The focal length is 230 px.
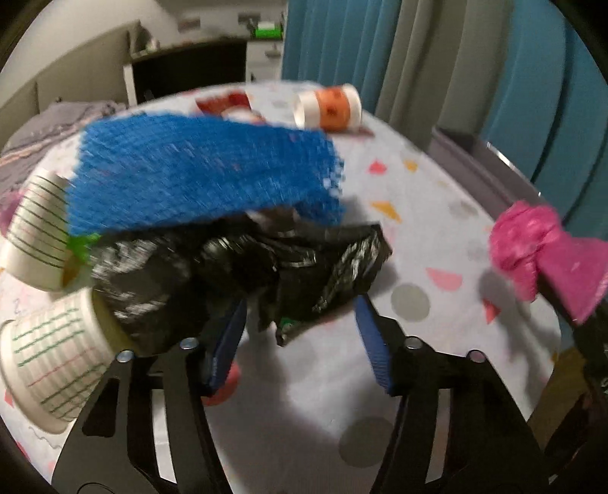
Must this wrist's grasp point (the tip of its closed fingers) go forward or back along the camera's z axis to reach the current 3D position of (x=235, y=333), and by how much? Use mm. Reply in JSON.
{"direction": "back", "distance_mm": 41}

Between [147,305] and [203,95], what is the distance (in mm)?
523

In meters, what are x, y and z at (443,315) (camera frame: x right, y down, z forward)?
(0.103, 0.053, 0.139)

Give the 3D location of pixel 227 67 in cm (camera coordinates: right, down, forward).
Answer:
(-44.6, -105.5, 105.3)

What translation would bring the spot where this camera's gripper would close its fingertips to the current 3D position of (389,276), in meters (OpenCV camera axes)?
(0.064, -0.010, 0.027)

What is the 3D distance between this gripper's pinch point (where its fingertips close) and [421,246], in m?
0.120

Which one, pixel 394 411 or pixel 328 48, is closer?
pixel 394 411

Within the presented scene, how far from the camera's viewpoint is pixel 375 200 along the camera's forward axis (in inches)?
8.42

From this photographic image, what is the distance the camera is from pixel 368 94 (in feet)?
1.801

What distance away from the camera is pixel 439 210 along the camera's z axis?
21.9 centimetres

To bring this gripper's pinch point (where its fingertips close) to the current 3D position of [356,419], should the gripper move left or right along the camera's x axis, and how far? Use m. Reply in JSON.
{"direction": "right", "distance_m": 0.029}

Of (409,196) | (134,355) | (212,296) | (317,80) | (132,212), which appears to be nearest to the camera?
(134,355)

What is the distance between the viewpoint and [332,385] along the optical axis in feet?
0.350

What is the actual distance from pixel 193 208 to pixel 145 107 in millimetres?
525

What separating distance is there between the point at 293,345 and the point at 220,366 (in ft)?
0.189

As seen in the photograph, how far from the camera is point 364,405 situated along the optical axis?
0.100 meters

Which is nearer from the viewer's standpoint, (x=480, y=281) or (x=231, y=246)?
(x=231, y=246)

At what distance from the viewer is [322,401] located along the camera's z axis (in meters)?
0.100

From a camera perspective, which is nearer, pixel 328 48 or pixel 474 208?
pixel 474 208

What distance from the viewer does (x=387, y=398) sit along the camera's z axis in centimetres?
10.2

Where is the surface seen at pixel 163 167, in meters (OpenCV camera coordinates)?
(-0.065, -0.036, 0.091)

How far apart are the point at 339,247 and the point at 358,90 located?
2.166 ft

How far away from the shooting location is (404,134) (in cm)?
51.7

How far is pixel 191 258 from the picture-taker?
10.4 centimetres

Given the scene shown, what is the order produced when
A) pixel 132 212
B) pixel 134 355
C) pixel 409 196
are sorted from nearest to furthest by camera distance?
pixel 134 355 → pixel 132 212 → pixel 409 196

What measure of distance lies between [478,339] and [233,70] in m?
1.557

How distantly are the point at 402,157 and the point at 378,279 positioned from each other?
21.5 centimetres
